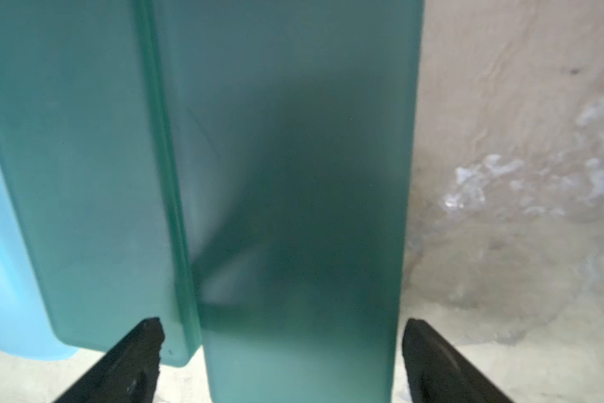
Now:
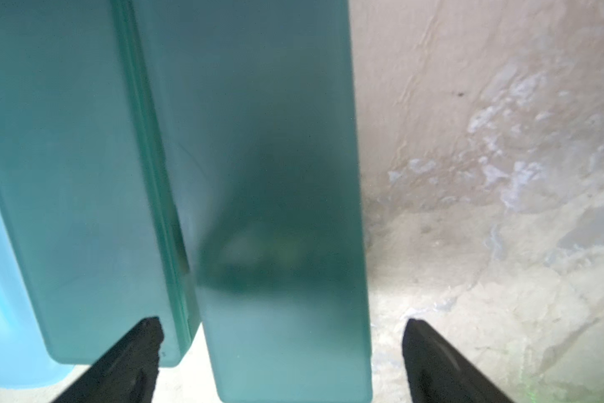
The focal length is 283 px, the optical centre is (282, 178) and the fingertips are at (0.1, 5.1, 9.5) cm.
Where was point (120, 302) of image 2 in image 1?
[126, 290]
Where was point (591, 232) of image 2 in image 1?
out of view
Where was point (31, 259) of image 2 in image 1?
[35, 233]
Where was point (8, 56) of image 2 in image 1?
out of view
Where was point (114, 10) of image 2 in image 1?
out of view
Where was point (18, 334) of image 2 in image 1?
[25, 307]
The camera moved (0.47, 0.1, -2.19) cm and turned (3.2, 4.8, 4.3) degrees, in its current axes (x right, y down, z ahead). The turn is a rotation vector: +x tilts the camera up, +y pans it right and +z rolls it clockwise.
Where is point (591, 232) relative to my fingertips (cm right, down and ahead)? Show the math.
Match in image 1: out of view, so can't triangulate
Depth ≈ 11.8 cm
Right of the camera ≈ 13.0 cm
Down from the camera ≈ 2.1 cm
From the fingertips = (right, down, depth) - fingertips = (13.0, 2.1, 11.8) - (0.1, 5.1, 9.5) = (12.9, -3.0, 2.3) cm
Between the fingers? no
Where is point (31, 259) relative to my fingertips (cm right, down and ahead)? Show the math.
Match in image 1: (35, 233)
Lens distortion: small
Without the rotation = (35, 233) rotated by (-3.2, -4.8, -4.3) degrees = (-8, 276)
Parallax in x = -8 - 31 = -39 px
Pixels from centre = -8 - 282 = -290 px
Depth = (focal length × move right - pixels from centre × move ahead) / parallax = (283 × 0.47 - (-290) × (-2.19)) / (-39) = (133.01 - 635.1) / (-39) = -502.09 / (-39) = 12.9 cm
Right of the camera ≈ -11.5 cm
Down from the camera ≈ 3.5 cm
From the fingertips = (right, down, depth) - fingertips = (-11.5, 3.5, 12.9) - (0.1, 5.1, 9.5) = (-11.6, -1.6, 3.4) cm
Between the fingers? no
